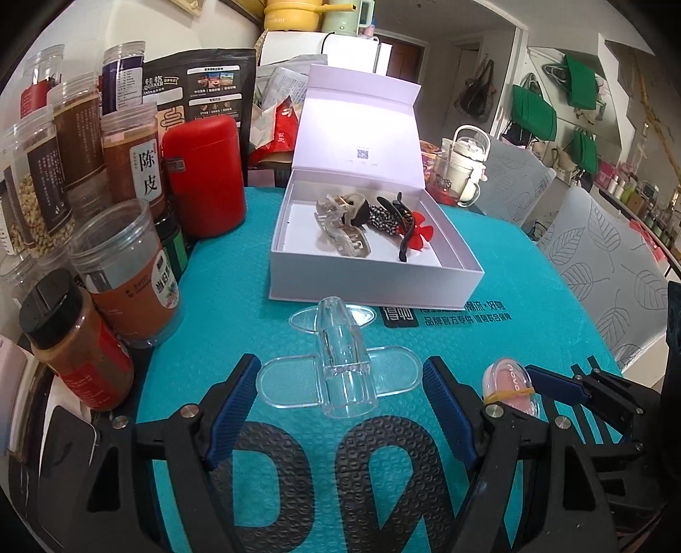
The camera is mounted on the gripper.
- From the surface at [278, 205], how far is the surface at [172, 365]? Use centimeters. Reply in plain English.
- I get 29.0 cm.
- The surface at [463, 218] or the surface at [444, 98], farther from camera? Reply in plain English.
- The surface at [444, 98] is the farther one.
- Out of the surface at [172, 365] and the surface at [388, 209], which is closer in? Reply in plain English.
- The surface at [172, 365].
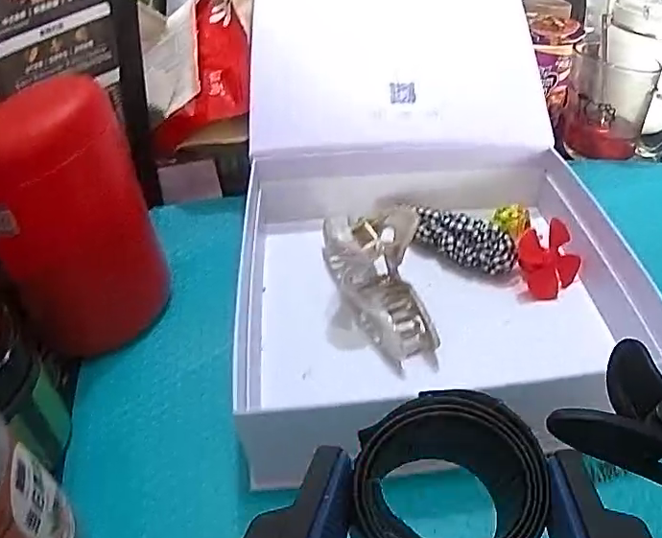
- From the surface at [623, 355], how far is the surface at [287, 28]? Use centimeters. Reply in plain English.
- I get 37.9 cm.
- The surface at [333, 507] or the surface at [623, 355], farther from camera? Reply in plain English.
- The surface at [623, 355] is the farther one.
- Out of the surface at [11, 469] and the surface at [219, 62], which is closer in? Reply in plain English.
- The surface at [11, 469].
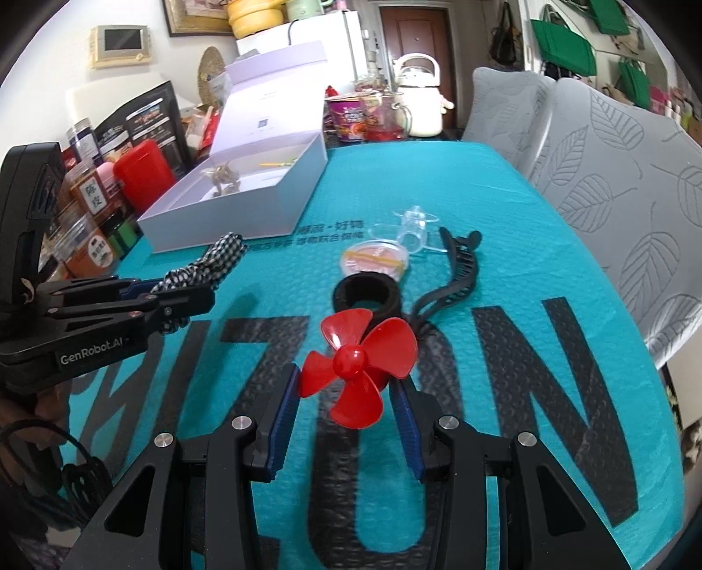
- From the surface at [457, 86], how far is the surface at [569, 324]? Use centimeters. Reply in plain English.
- I get 393.6 cm.
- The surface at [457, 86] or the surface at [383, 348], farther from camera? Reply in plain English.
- The surface at [457, 86] is the farther one.
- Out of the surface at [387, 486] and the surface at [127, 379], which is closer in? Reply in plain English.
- The surface at [387, 486].
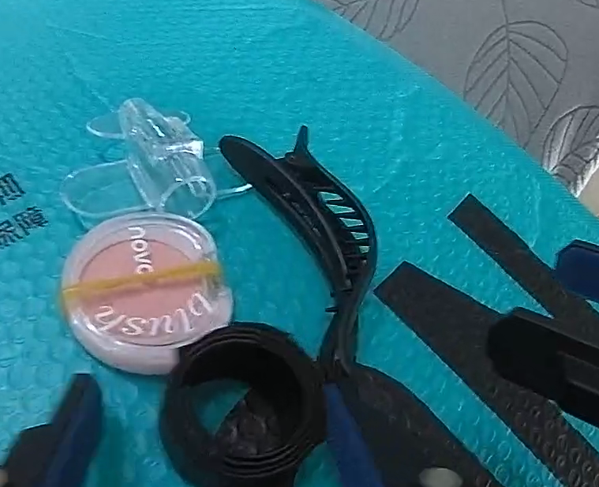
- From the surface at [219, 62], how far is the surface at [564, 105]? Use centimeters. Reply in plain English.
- I get 28.1 cm.
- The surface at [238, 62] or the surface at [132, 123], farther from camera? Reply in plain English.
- The surface at [238, 62] is the farther one.
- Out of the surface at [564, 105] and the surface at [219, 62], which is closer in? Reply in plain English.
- The surface at [219, 62].
